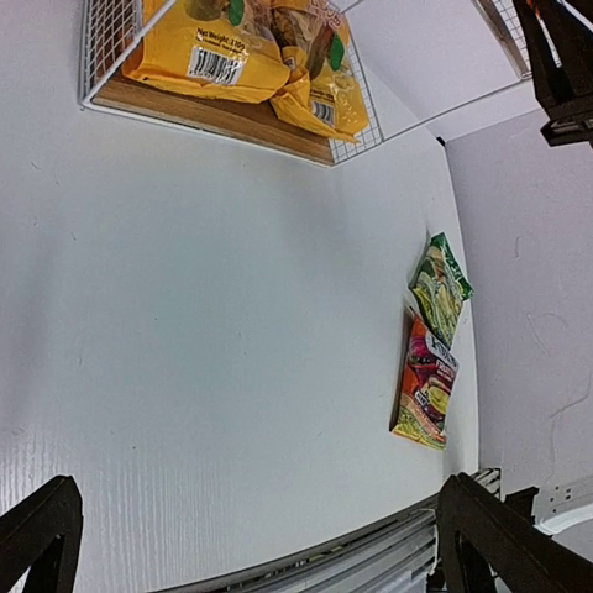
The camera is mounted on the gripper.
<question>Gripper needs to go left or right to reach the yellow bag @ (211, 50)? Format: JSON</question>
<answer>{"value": "left"}</answer>
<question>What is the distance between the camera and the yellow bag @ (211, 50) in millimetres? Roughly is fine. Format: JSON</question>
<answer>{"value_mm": 262}</answer>
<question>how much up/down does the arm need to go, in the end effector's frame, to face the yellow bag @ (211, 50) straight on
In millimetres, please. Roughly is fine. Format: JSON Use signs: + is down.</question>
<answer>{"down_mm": -127}</answer>
